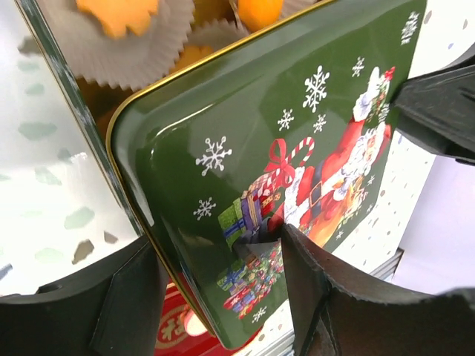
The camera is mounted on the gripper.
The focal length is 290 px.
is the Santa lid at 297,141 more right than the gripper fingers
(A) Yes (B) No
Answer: A
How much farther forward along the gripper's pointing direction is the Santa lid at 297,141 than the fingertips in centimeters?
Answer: 1.4 centimetres.
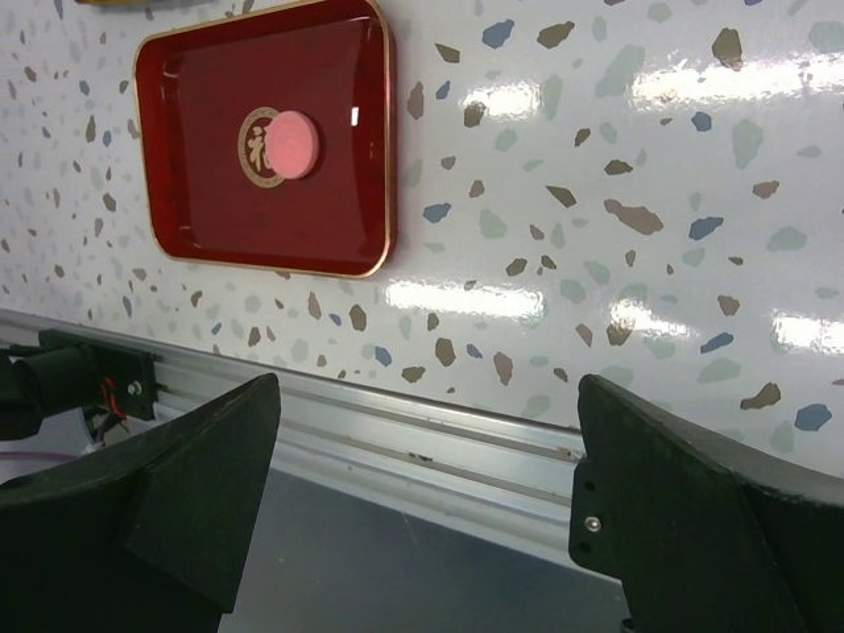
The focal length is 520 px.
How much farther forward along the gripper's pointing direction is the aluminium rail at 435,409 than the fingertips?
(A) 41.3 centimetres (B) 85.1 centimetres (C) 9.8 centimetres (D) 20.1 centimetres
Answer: C
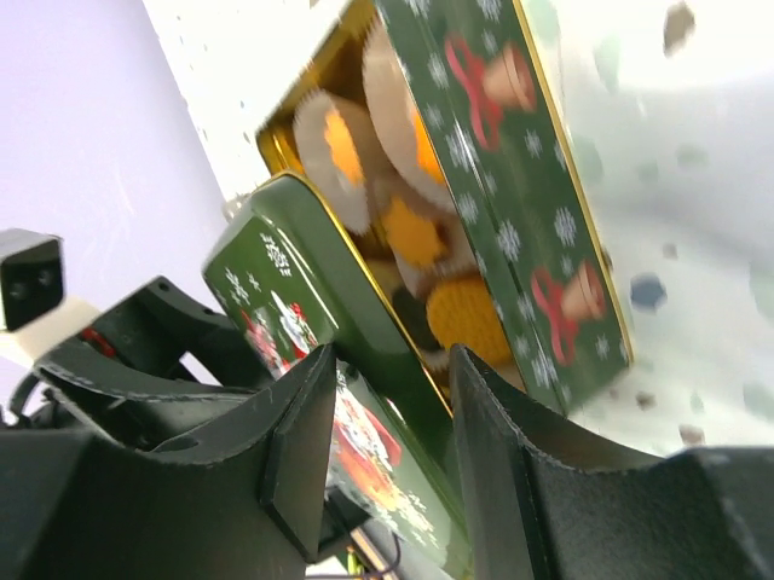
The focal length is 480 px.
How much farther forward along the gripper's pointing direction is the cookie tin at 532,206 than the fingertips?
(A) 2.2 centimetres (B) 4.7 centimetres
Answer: B
